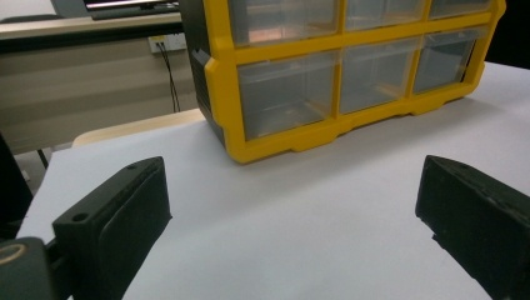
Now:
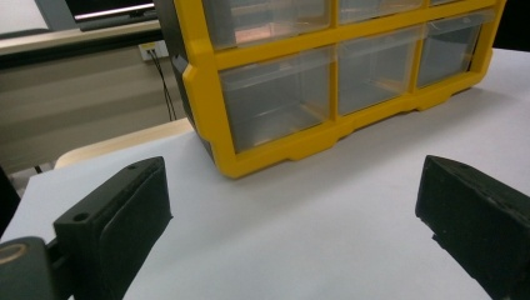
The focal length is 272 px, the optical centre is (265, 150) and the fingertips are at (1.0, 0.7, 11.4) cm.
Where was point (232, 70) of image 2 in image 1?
[248, 66]
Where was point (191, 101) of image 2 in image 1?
[211, 91]
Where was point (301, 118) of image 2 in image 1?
[305, 114]
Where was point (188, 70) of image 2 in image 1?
[210, 63]
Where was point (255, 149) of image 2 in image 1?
[262, 138]
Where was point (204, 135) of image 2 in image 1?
[219, 122]
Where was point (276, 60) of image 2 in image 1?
[287, 59]
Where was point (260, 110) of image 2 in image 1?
[269, 104]
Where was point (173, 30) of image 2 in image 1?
[196, 26]
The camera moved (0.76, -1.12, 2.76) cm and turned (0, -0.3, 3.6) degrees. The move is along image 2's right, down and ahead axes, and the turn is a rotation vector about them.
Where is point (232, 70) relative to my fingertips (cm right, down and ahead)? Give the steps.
Match in image 1: (248, 66)
Lens distortion: small
Without the rotation = (248, 66) rotated by (0, 0.3, -3.6) degrees = (244, 67)
Shift in x = 244 - 232 = 12 px
Pixels from centre = 244 - 265 = -21 px
Depth = (focal length · move right - pixels from centre · move ahead) / shift = (272 · 0.76 - (-21) · 2.76) / 12 = (206.72 - (-57.96)) / 12 = 264.68 / 12 = 22.1 cm
Right of the camera = (x - centre x) · depth / focal length = (232 - 265) · 22.1 / 272 = -2.7 cm
Down from the camera = (y - centre y) · depth / focal length = (70 - 150) · 22.1 / 272 = -6.5 cm
From the fingertips = (right, down, depth) - fingertips = (-2.7, -6.5, 22.1) - (1.0, 0.7, 11.4) = (-3.7, -7.2, 10.7) cm
Would closing now pinch that exact spot? no
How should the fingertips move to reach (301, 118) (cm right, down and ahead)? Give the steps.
Match in image 1: (305, 114)
Lens distortion: small
Without the rotation = (305, 114) rotated by (0, 0.3, -3.6) degrees = (304, 111)
Shift in y = 111 - 118 = -7 px, too small to triangulate
Estimated depth ≈ 28.1 cm
Right of the camera = (x - centre x) · depth / focal length = (301 - 265) · 28.1 / 272 = 3.7 cm
Down from the camera = (y - centre y) · depth / focal length = (118 - 150) · 28.1 / 272 = -3.3 cm
From the fingertips = (right, down, depth) - fingertips = (3.7, -3.3, 28.1) - (1.0, 0.7, 11.4) = (2.7, -4.0, 16.7) cm
Would closing now pinch that exact spot? no
